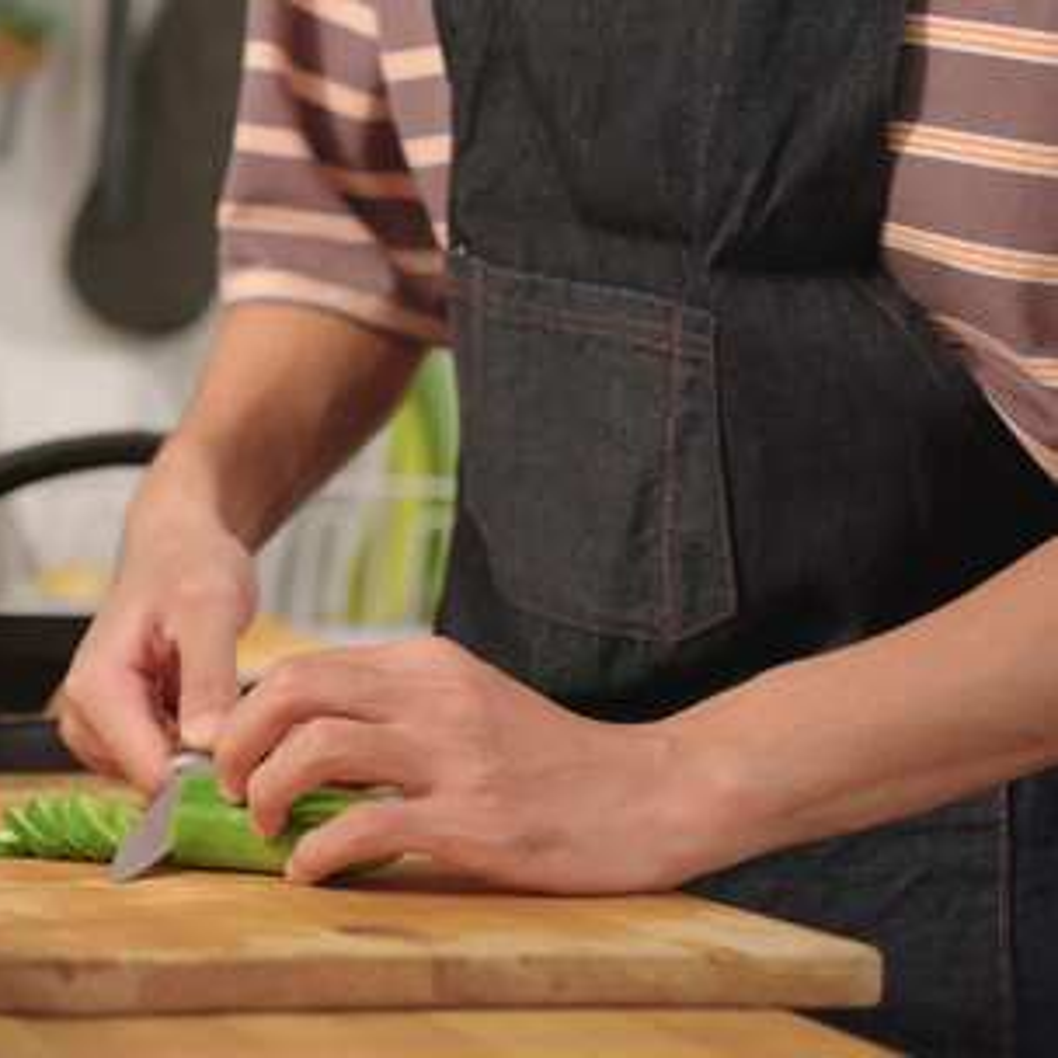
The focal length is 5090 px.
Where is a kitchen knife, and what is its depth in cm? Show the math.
Location: (158, 819)
Edge pixels: (120, 878), (200, 753)
Apparent span = √((200 − 120)² + (878 − 753)²) = 148 px
Actual span ≈ 5.3 cm
Distance = focal length × actual span ÷ apparent span = 5090 × 5.3 ÷ 148 = 182.3 cm
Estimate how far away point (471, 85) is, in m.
2.15
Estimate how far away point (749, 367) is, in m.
2.03
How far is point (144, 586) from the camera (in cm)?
210.9
